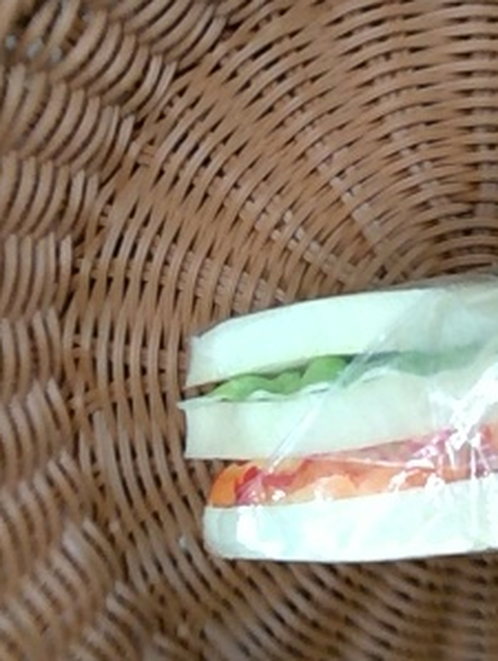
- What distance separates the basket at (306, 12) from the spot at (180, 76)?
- Approximately 3.8 centimetres.
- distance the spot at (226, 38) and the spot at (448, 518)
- Approximately 14.9 centimetres.
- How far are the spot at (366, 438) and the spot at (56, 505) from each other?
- That's roughly 11.2 centimetres.
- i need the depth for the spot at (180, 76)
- The camera is 23.3 centimetres from the spot at (180, 76).
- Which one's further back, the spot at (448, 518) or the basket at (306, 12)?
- The farther one is the basket at (306, 12).
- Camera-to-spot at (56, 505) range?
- 22.3 centimetres or so.
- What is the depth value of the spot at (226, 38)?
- Around 23.0 centimetres.
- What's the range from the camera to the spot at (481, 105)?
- The depth is 22.7 centimetres.
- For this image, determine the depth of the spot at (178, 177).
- I'd say 23.2 centimetres.
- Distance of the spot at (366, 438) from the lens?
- 13.9 centimetres from the camera.
